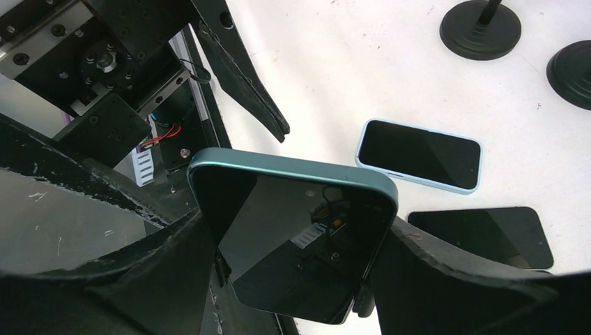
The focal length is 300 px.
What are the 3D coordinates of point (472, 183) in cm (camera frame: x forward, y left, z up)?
(36.7, -21.7, -1.6)

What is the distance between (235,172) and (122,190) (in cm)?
9.9

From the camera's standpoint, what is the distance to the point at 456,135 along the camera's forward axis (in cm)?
39.5

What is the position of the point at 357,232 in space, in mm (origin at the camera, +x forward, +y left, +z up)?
(110, -23, -23)

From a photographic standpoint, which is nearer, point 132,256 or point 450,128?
point 132,256

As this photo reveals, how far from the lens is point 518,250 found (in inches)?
13.15

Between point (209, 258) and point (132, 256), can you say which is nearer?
point (132, 256)

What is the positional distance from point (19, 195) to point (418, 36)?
2.187 ft

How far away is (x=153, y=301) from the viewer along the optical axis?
0.078 metres

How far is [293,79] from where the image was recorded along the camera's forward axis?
0.478m

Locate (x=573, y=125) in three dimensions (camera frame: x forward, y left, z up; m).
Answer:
(0.392, -0.365, 0.059)

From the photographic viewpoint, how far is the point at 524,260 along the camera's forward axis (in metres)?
0.329

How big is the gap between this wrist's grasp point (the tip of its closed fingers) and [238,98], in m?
0.103

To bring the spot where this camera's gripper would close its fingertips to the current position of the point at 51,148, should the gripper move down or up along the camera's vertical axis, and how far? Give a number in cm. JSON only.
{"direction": "up", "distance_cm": 2.8}

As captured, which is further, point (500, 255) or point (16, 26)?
point (500, 255)

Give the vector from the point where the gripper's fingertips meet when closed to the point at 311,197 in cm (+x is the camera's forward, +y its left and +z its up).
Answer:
(-4.7, -0.7, 0.8)

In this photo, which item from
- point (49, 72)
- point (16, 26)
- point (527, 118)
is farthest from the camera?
point (527, 118)

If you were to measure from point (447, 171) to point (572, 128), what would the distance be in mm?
181

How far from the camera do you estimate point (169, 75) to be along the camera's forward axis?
213 millimetres

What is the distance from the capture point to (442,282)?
7.0 cm

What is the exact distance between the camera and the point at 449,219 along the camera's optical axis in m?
0.358

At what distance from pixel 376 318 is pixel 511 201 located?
21.7 cm

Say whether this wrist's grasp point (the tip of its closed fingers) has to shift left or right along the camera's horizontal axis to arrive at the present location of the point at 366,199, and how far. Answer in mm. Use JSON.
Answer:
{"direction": "right", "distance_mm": 25}

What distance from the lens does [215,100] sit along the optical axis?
1.565 ft

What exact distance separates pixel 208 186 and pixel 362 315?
9.8 centimetres

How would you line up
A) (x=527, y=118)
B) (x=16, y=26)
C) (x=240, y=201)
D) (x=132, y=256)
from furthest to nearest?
1. (x=527, y=118)
2. (x=16, y=26)
3. (x=240, y=201)
4. (x=132, y=256)

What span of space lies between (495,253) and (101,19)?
40.9cm
